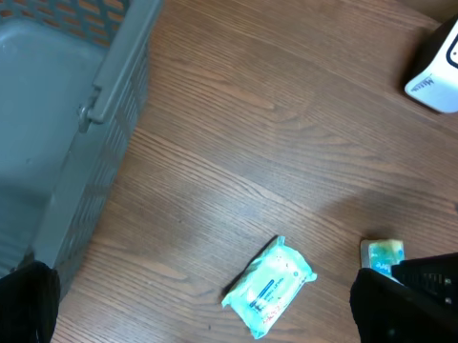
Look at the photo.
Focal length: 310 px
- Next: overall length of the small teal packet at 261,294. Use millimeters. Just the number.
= 116
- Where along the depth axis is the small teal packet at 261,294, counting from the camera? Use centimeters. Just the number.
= 41.8
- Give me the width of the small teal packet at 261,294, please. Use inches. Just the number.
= 2.9
